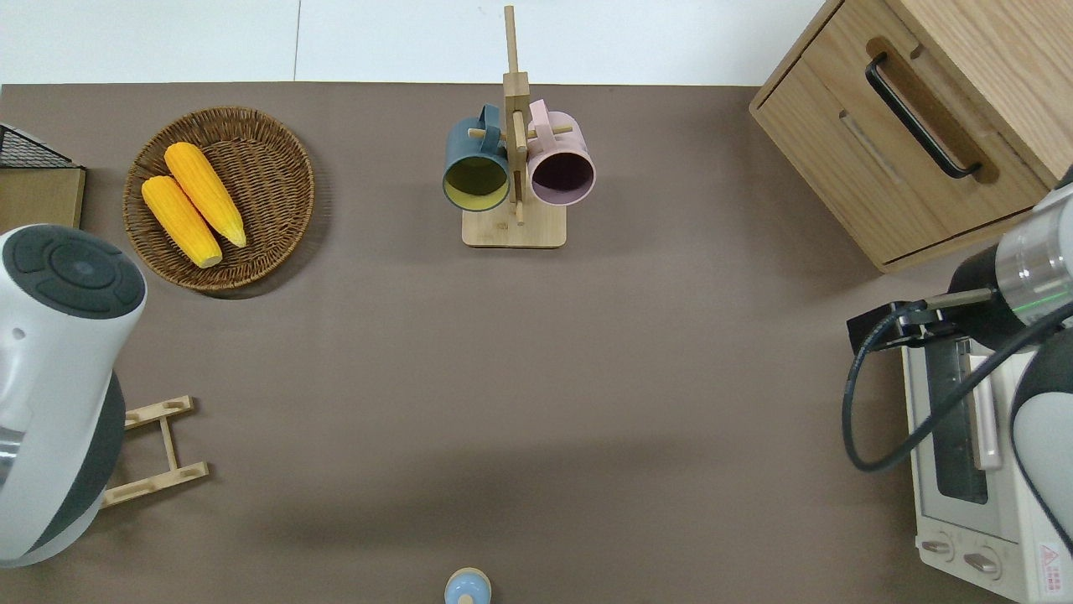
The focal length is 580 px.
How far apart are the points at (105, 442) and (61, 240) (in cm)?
11.7
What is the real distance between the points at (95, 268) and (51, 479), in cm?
11.5
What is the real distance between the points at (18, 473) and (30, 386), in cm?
4.3
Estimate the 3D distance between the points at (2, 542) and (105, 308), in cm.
12.5
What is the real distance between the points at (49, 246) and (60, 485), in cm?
12.8
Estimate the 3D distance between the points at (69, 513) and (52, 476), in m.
0.03
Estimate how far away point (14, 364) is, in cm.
29.6
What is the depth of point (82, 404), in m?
0.32
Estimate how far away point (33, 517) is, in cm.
29.5
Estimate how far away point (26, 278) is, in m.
0.30
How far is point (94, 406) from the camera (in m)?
0.33
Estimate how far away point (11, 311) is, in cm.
29.8
